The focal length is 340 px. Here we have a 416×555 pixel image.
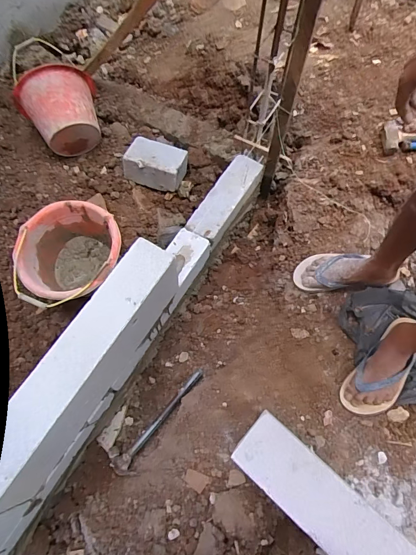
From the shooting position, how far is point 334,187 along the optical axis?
105.1 centimetres

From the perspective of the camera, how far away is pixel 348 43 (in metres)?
1.385

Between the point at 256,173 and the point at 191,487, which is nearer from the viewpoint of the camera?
the point at 191,487

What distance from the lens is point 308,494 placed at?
55.3 centimetres

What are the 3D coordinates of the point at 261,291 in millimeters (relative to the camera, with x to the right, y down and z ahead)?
(167, 44, 1067)

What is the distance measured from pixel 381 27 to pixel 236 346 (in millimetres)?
1455

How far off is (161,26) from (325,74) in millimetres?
783

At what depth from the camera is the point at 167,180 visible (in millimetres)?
1213

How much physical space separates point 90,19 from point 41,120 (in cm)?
76.9

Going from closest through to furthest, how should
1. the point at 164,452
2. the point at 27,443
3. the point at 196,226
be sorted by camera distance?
the point at 27,443
the point at 164,452
the point at 196,226

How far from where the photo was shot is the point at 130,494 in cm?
84.1

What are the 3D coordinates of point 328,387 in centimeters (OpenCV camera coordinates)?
(29.3, 26.7, 83.1)

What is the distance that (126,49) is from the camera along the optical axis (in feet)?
5.045

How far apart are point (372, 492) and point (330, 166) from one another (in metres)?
0.904

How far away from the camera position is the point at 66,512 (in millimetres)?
896

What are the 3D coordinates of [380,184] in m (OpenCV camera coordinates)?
(0.508, -0.273, 1.006)

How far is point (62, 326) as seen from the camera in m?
1.072

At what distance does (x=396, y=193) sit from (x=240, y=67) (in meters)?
0.809

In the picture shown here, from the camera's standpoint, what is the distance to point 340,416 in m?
0.792

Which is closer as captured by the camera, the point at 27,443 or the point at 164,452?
the point at 27,443

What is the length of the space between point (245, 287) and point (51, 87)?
0.895 meters

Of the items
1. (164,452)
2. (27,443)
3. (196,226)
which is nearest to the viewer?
(27,443)

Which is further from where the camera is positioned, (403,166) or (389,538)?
(403,166)
